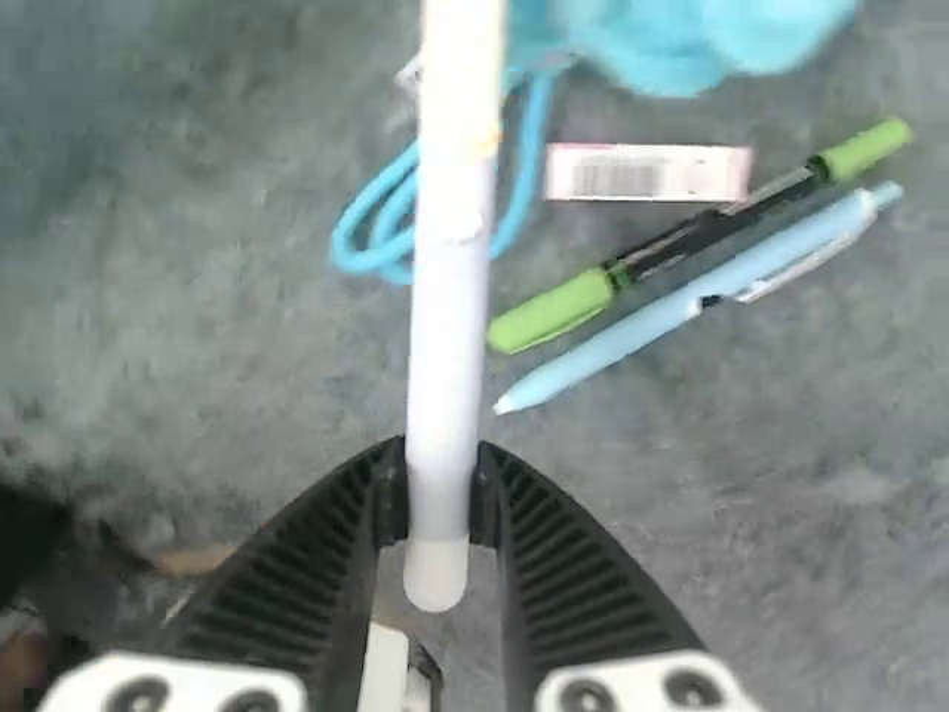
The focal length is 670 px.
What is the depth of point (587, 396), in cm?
23.1
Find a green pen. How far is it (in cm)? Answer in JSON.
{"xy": [668, 245], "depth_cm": 21.5}
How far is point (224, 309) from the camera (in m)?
0.216
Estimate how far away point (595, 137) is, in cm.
20.7
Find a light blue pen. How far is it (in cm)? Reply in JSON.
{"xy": [697, 297], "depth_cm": 21.7}
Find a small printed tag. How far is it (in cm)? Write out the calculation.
Location: (645, 169)
Edge pixels: (647, 200), (648, 144)
Size in the image = sqrt((648 - 647)^2 + (200 - 144)^2) = 56 px
Physical size: about 1.6 cm
Distance = focal length * physical size / size in the image = 670 * 1.6 / 56 = 19.1 cm
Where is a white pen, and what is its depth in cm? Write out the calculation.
Location: (452, 223)
Edge pixels: (411, 303), (487, 307)
Size in the image = sqrt((487 - 411)^2 + (307 - 303)^2) = 76 px
Physical size: about 1.3 cm
Distance = focal length * physical size / size in the image = 670 * 1.3 / 76 = 11.5 cm
